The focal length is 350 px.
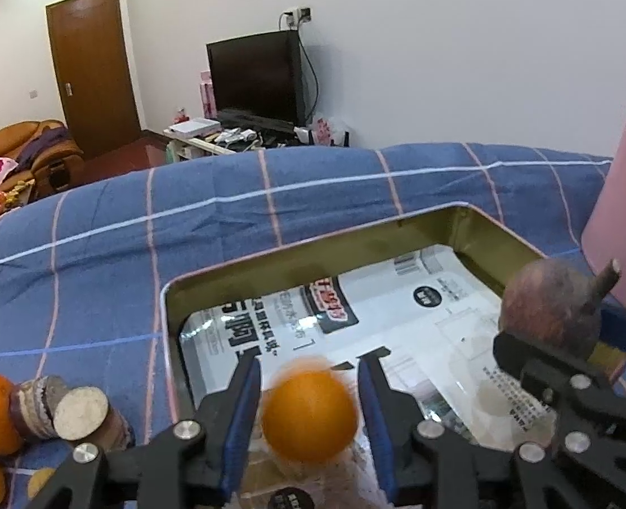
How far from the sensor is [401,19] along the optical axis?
99.3 cm

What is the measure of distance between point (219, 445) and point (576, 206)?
0.356 meters

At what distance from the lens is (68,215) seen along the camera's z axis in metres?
0.227

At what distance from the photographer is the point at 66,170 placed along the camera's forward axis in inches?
95.47

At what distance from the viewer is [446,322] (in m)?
0.192

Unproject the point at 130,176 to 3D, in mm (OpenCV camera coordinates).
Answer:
(-147, -65, 247)

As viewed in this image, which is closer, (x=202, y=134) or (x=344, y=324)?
(x=344, y=324)

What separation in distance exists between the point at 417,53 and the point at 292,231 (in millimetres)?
1112

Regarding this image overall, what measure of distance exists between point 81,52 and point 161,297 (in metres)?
4.403

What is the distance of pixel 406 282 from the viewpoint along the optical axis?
0.220 m

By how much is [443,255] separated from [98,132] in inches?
172.49

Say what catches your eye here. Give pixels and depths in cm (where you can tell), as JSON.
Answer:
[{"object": "tin", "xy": [317, 254], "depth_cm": 19.5}, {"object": "orange", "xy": [310, 421]}]

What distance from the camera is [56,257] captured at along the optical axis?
216 millimetres

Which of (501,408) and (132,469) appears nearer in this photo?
(132,469)

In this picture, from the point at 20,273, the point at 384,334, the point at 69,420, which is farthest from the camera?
the point at 20,273

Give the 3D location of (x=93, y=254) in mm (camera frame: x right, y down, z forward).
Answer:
(-163, -2, 219)

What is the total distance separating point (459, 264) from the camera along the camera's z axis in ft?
0.764

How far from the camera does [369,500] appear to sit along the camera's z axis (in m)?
0.113
